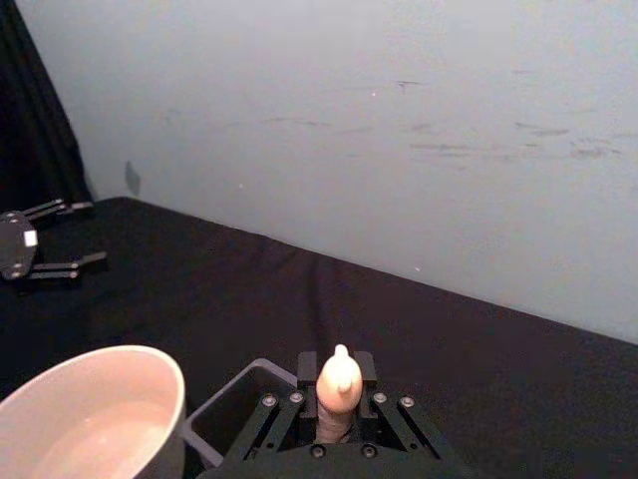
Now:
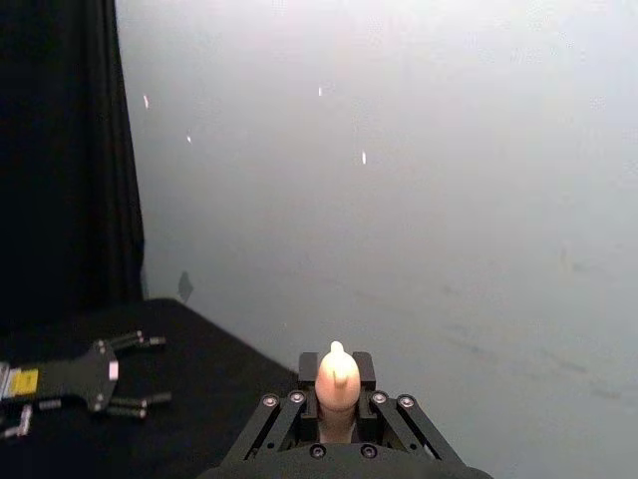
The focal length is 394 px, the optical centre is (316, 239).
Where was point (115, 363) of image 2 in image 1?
[31, 232]
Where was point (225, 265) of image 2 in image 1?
[165, 140]
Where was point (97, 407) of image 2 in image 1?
[15, 275]
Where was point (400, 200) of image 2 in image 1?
out of view
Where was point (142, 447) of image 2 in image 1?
[103, 324]
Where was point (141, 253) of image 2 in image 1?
[78, 158]
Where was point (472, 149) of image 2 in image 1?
out of view
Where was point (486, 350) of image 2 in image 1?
[454, 143]
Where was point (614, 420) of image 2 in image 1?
[596, 178]
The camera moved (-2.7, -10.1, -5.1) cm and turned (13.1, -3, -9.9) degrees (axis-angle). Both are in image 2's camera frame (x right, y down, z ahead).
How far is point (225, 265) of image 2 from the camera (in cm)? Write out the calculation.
In image 1: (165, 140)
Lens distortion: small
With the camera's turn undone = (165, 140) rotated by (-13.1, 3, 9.9) degrees = (204, 211)
Disparity in y = 211 − 265 = -54 px
Pixels from centre = 211 − 239 = -28 px
Depth = (focal length × move down − pixels from centre × move ahead) / disparity = (394 × (-10.1) − (-28) × (-5.1)) / (-54) = (-3979.4 − 142.8) / (-54) = -4122.2 / (-54) = 76.3 cm
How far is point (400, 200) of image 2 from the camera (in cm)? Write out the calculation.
In image 1: out of view, so can't triangulate
Depth ≈ 46.8 cm
